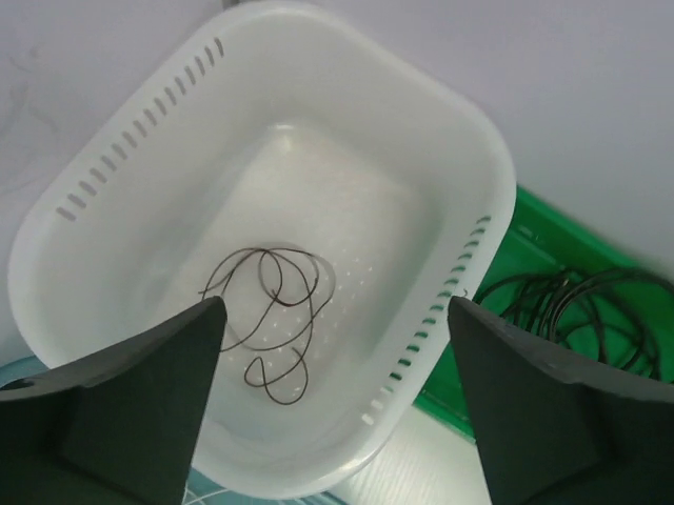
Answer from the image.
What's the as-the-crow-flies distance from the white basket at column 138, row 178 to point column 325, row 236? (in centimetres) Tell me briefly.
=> Somewhere around 19.7 centimetres.
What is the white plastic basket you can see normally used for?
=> It is normally used for storing or carrying household items.
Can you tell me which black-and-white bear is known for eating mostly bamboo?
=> The giant panda is known for eating mostly bamboo.
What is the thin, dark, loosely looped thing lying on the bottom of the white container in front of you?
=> It looks like a thin piece of cord or wire.
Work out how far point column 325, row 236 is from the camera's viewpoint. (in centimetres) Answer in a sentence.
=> It's about 45.8 centimetres away.
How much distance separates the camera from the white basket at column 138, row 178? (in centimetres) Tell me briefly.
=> Maybe 34.3 centimetres.
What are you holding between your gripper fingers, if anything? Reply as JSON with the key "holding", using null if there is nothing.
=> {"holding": null}
